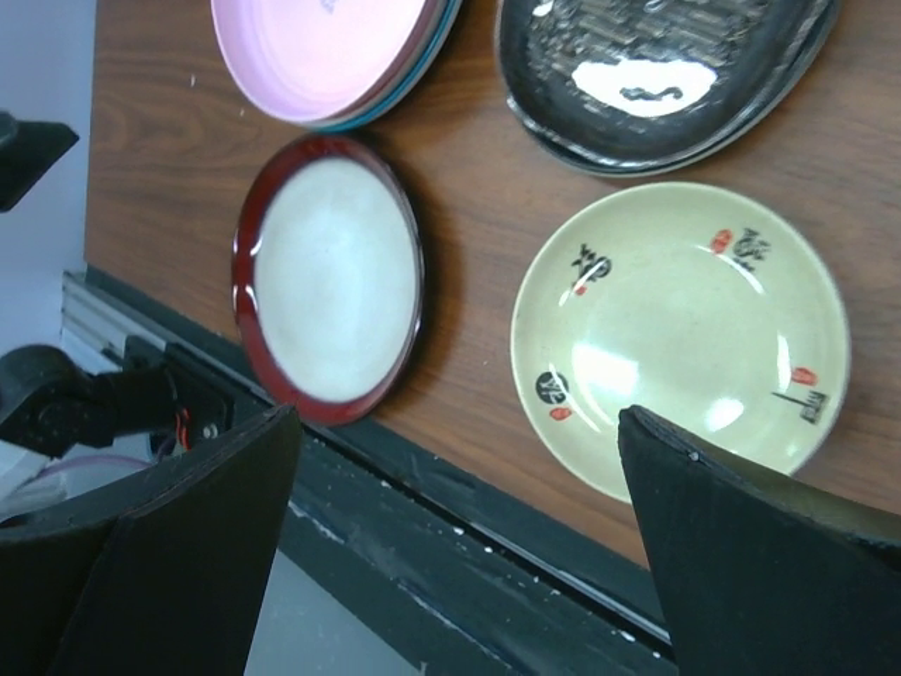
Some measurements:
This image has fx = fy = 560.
Which sits nearest the claw tips: the maroon-rimmed plate at pixel (327, 264) or the small yellowish plate at pixel (677, 302)? Answer in a sentence. -> The small yellowish plate is the nearer one.
how far is the pink plate at pixel (304, 59) off the gripper centerline, left or right, in cm? Tell me briefly. -> Just about 10.1 cm to the left.
How far does the hand have to reach forward to get level with the pink plate at pixel (304, 59), in cm? Tell me briefly. -> About 28.9 cm, forward only.
